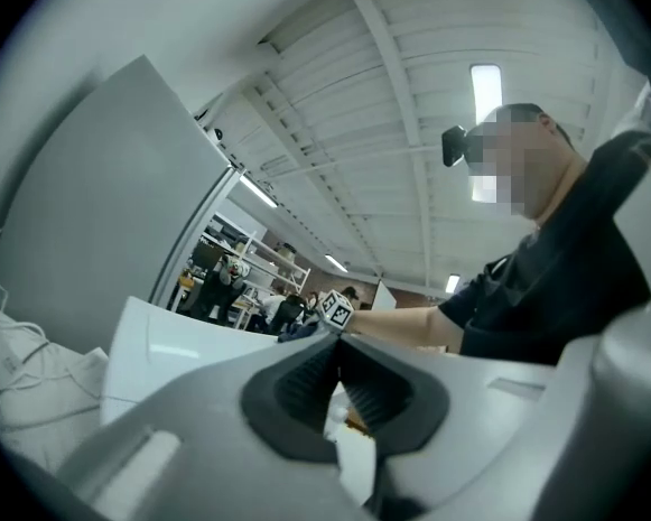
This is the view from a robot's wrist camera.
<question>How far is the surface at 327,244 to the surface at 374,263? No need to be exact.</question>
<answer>1.3 metres</answer>
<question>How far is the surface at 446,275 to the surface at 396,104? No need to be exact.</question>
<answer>4.0 metres</answer>
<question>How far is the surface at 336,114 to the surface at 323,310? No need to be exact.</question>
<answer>1.9 metres</answer>
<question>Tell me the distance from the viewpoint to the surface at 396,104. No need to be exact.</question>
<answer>1.1 metres</answer>
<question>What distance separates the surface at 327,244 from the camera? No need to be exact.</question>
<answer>4.5 metres</answer>
